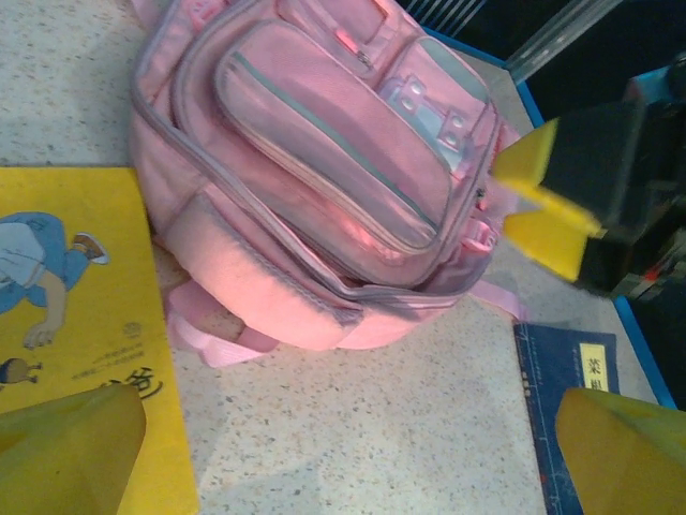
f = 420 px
With the gripper held still, toward which side of the image should the pink bag seen at x=315, y=144 be moved to come in line with it? -> Right
What horizontal direction, left or right, takes the yellow book seen at x=81, y=317 to the pink bag seen at x=315, y=144 in this picture? -> Right
left or right: gripper position relative to the pink strap seen at x=189, y=303 in the image? -> Right
From the pink strap seen at x=189, y=303, is the pink bag seen at x=315, y=144 down or up in the frame? -> Up
Which way in the image, up or down, should the robot move the pink bag seen at x=315, y=144 to put it at the yellow book seen at x=81, y=317? -> Down
